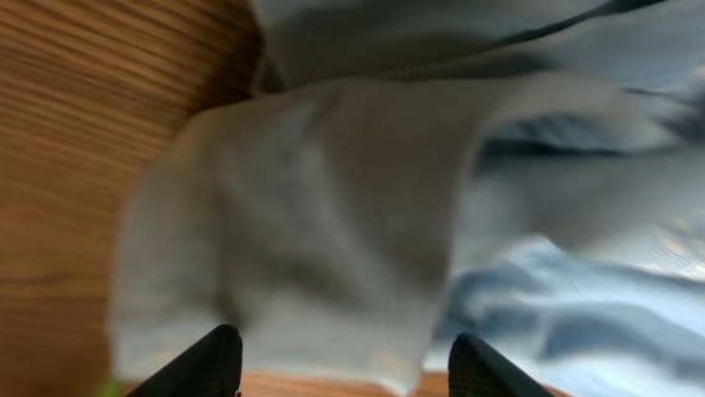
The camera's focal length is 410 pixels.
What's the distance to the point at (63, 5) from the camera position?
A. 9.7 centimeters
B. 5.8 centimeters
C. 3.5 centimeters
A
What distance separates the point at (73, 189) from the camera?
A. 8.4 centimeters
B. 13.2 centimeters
B
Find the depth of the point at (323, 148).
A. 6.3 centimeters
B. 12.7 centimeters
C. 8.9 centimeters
C
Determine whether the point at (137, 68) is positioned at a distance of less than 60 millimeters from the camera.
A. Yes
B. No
B
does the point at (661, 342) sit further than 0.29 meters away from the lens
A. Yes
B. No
B
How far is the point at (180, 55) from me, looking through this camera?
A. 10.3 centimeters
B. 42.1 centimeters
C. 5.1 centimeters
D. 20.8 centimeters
A
